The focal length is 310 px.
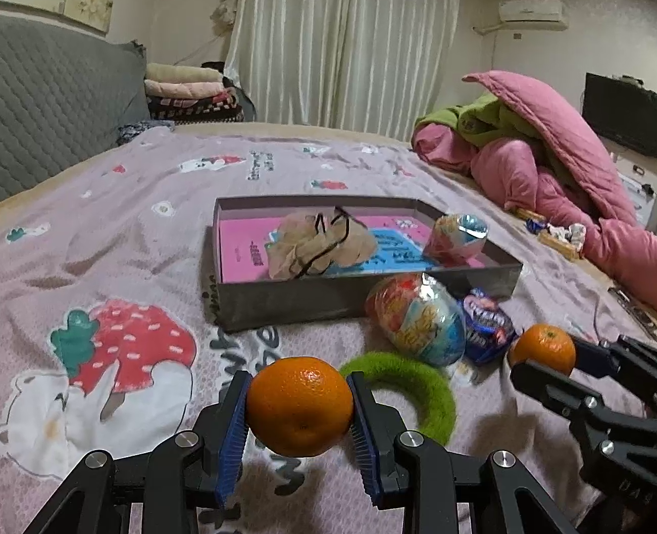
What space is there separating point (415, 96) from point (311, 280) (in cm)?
324.6

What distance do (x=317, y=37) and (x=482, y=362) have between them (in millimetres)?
2991

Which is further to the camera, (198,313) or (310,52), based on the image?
(310,52)

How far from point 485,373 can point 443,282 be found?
0.274 ft

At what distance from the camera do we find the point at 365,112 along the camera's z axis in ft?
9.03

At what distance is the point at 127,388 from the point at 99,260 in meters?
0.19

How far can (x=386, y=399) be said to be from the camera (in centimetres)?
17.3

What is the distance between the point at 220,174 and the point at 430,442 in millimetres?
591

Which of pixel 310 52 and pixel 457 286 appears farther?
pixel 310 52

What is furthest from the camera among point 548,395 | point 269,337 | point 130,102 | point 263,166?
point 130,102

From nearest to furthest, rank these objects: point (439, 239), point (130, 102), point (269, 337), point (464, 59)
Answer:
point (269, 337) → point (439, 239) → point (130, 102) → point (464, 59)

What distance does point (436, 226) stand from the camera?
33.2cm

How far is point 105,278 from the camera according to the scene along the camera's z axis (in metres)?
0.25

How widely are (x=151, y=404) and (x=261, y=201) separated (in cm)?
30.9

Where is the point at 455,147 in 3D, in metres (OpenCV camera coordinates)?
(0.467, -0.443, 1.015)

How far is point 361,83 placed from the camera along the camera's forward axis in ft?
8.49

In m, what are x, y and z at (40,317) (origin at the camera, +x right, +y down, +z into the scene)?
(-0.222, 0.032, 0.161)

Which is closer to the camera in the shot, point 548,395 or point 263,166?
point 548,395

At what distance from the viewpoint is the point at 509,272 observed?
0.28m

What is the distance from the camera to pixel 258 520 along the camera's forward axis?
0.332 ft

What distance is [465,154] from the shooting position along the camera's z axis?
3.260ft

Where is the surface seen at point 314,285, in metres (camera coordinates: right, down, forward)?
(-0.009, 0.012, 0.212)

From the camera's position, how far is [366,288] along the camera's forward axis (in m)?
0.23
